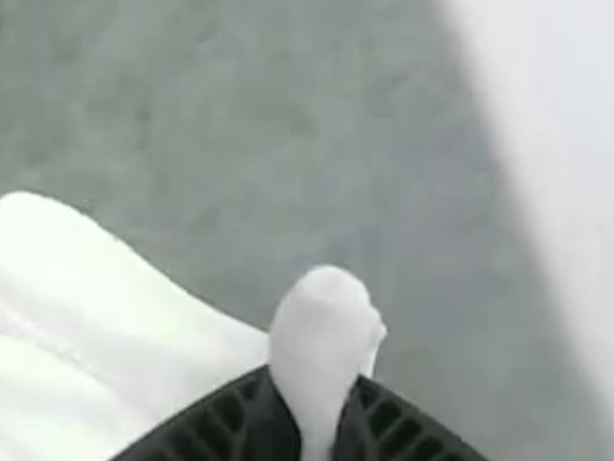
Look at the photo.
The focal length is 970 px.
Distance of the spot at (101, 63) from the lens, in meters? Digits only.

0.30

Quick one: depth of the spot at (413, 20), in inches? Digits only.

15

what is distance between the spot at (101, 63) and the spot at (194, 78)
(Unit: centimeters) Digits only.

3

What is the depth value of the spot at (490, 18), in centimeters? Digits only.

39

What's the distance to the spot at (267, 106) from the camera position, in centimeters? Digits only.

33

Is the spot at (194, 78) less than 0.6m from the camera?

yep

